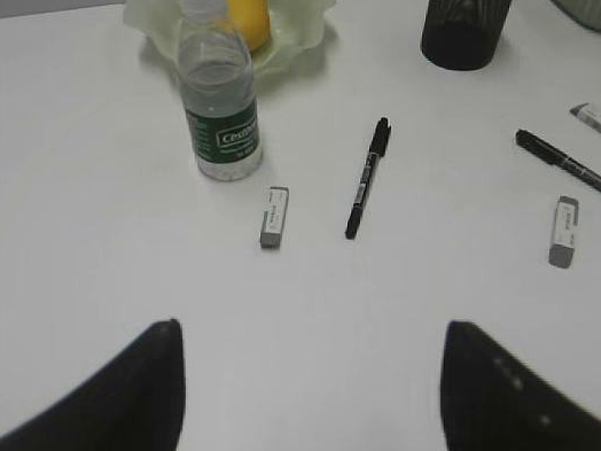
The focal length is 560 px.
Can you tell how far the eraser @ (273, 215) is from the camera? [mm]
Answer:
That's 454 mm.
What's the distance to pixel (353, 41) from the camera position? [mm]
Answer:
That's 616 mm.
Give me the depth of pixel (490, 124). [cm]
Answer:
Looks like 53.6 cm.
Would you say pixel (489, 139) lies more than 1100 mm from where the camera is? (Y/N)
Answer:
N
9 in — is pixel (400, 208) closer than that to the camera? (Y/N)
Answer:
N
